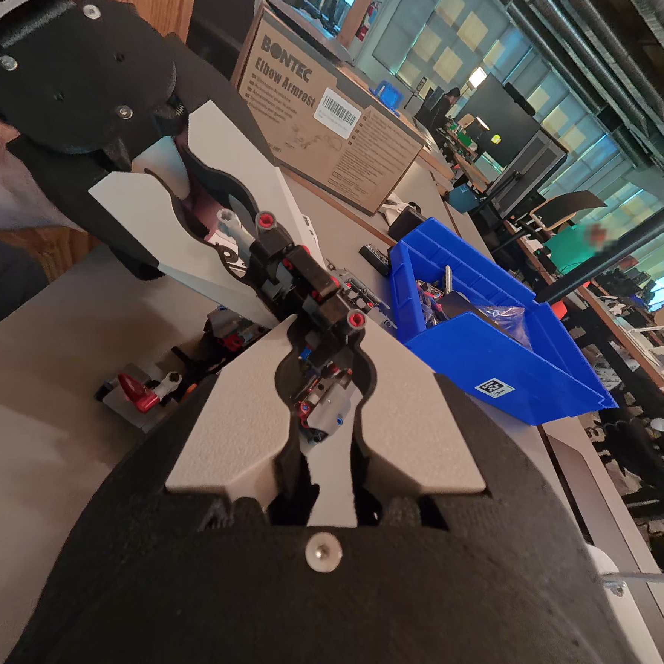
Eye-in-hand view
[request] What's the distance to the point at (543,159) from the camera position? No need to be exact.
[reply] 52 inches
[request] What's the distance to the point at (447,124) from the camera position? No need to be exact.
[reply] 202 inches
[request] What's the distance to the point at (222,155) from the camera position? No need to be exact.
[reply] 6 inches
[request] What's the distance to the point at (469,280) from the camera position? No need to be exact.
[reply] 20 inches
